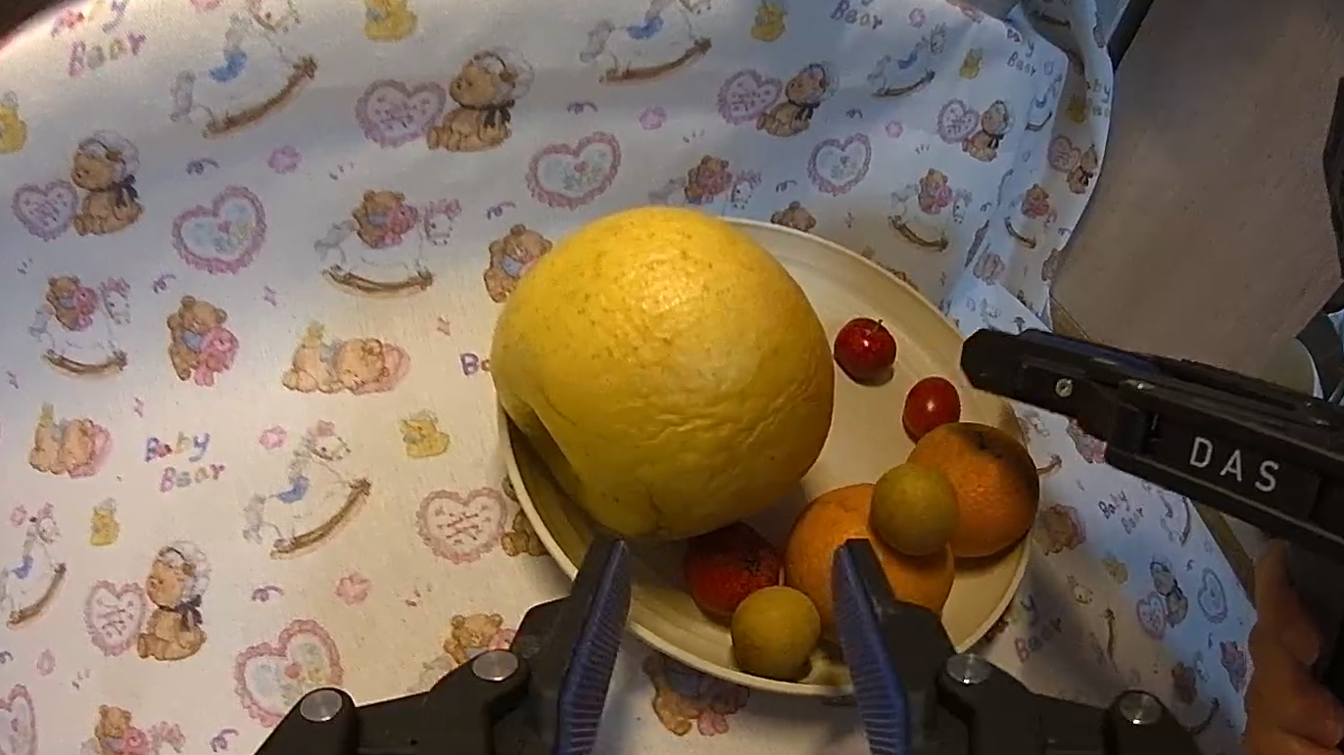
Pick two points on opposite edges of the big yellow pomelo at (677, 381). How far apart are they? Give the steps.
Physical size ≈ 8.1 cm
Opposite edges: (566, 238), (771, 503)
Size in the image = √((771 - 566)² + (503 - 238)²) = 335 px
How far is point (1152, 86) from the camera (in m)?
0.269
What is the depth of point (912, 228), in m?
0.301
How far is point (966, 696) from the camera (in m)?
0.067
